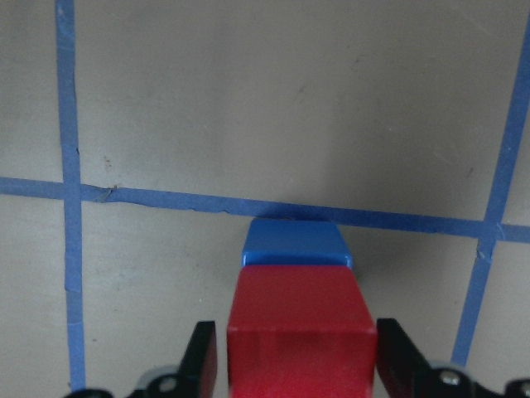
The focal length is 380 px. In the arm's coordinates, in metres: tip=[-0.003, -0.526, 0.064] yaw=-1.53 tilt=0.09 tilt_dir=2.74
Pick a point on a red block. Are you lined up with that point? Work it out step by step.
Red block: at (302, 333)
Going straight down, the gripper lands at: (295, 340)
Offset right in the picture ≈ 0.002 m
Offset up in the picture ≈ 0.020 m
Picture right, in the arm's axes = (cos(yaw), sin(yaw)) = (cos(-1.53), sin(-1.53)) = (0.041, -0.999)
Picture up, in the arm's axes = (-sin(yaw), cos(yaw)) = (0.999, 0.041)
Move = offset right · picture right + offset up · picture up = 0.002 · (0.041, -0.999) + 0.020 · (0.999, 0.041) = (0.020, -0.001) m
Goal = tip + move = (-0.003, -0.526) + (0.020, -0.001) = (0.017, -0.527) m
Distance to move = √(0.020² + (-0.001)²) = 0.02002 m
Lined up (within 0.02 m)? 0.02002 ≥ 0.02, so no
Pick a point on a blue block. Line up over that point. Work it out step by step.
Blue block: at (277, 242)
Going straight down, the gripper lands at: (295, 340)
Offset right in the picture ≈ -0.008 m
Offset up in the picture ≈ 0.033 m
Picture right, in the arm's axes = (cos(yaw), sin(yaw)) = (cos(-1.53), sin(-1.53)) = (0.041, -0.999)
Picture up, in the arm's axes = (-sin(yaw), cos(yaw)) = (0.999, 0.041)
Move = offset right · picture right + offset up · picture up = -0.008 · (0.041, -0.999) + 0.033 · (0.999, 0.041) = (0.033, 0.009) m
Goal = tip + move = (-0.003, -0.526) + (0.033, 0.009) = (0.030, -0.517) m
Distance to move = √(0.033² + 0.009²) = 0.034 m
Lined up before the move (within 0.02 m)? 0.034 ≥ 0.02, so no
